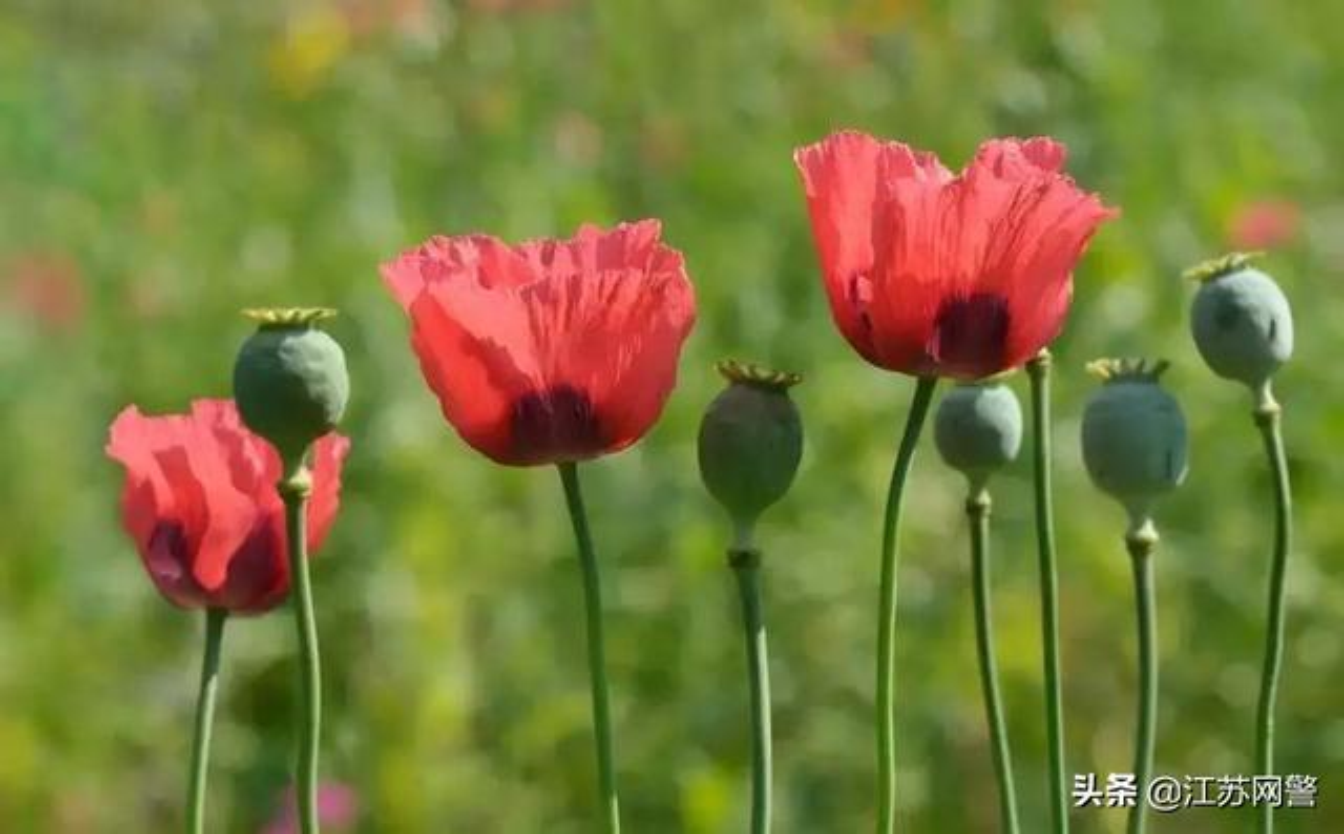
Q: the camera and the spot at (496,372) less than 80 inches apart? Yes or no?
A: Yes
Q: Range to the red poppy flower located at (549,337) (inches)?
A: Around 39 inches
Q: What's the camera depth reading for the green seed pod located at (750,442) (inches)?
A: Around 38 inches
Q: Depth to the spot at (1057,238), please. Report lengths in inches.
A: Around 39 inches
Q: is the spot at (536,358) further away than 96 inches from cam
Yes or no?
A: No
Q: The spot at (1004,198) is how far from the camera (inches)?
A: Around 39 inches
